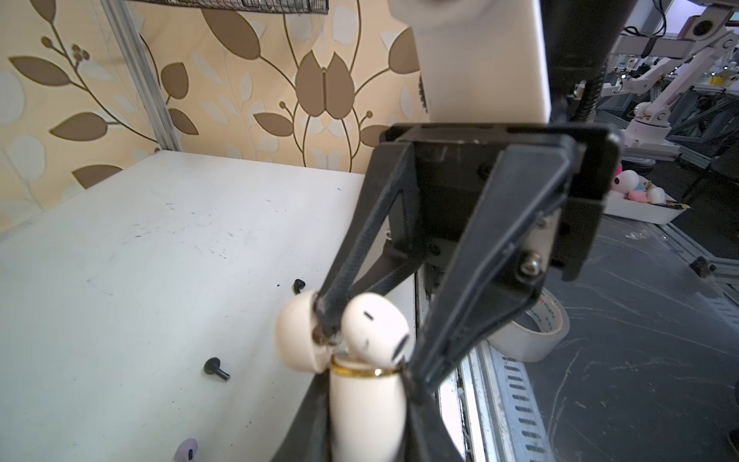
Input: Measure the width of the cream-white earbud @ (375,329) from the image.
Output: 19 millimetres
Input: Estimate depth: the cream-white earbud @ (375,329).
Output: 68 millimetres
